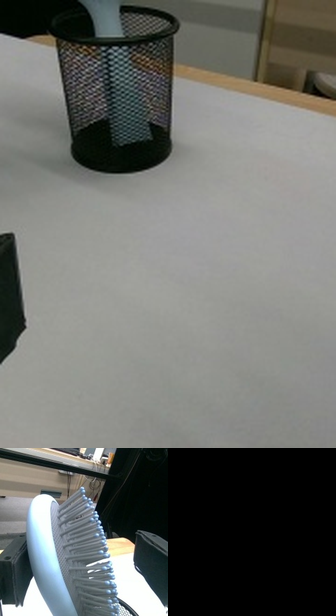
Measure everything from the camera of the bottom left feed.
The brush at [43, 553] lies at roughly 7 cm from the camera.
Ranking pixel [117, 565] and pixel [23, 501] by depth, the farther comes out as pixel [23, 501].
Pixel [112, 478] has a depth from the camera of 126 cm.
